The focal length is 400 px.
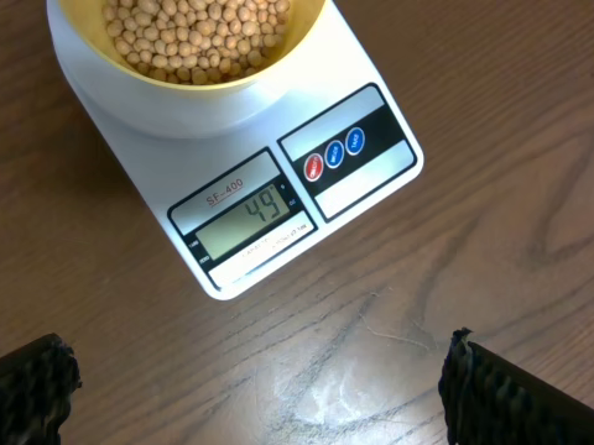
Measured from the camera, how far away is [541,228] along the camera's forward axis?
0.903ft

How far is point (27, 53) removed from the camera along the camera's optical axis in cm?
22.5

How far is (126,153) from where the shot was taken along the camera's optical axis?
21.0 centimetres

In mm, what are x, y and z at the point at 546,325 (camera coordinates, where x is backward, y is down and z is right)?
(-274, 67, 161)

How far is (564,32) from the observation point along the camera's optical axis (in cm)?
28.2

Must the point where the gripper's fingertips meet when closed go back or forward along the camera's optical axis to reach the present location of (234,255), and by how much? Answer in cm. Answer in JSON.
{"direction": "forward", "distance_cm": 12.9}

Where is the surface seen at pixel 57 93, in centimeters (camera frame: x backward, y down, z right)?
(-22.7, -7.7, -14.3)

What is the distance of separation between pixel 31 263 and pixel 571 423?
0.824 feet

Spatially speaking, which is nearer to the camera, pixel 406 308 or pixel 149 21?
pixel 149 21

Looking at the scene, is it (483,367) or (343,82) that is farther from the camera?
(343,82)

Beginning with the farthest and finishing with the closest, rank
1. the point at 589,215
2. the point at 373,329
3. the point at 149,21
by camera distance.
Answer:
the point at 589,215
the point at 373,329
the point at 149,21

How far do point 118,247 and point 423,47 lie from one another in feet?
0.75

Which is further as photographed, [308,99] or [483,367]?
[308,99]

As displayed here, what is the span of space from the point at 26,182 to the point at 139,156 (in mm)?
75

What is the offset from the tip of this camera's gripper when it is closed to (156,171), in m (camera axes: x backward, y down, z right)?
(-0.118, -0.062, -0.067)

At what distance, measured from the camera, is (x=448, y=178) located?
0.27 metres

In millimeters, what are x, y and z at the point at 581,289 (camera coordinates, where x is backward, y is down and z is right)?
(-279, 44, 186)

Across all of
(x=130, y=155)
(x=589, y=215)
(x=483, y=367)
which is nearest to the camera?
(x=483, y=367)

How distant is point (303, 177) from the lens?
230 mm

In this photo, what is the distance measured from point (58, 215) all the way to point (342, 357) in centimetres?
19.1

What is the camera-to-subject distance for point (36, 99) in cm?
22.5

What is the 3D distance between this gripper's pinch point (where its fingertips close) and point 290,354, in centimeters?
15.7

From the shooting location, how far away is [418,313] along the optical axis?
259 millimetres

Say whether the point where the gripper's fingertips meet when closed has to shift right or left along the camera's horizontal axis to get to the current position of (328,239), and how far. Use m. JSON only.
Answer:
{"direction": "right", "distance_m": 0.028}

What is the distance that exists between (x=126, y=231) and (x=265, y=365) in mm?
115

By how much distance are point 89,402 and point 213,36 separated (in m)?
0.21

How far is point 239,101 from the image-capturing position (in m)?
0.20
